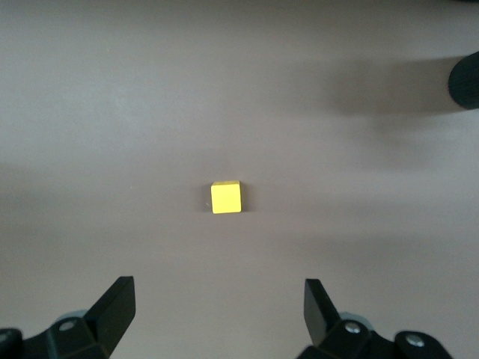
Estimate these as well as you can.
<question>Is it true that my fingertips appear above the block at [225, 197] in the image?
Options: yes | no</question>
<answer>no</answer>
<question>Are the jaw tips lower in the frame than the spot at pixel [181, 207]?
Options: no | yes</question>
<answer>yes</answer>
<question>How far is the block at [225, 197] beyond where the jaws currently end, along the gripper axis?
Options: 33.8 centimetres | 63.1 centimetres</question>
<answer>33.8 centimetres</answer>
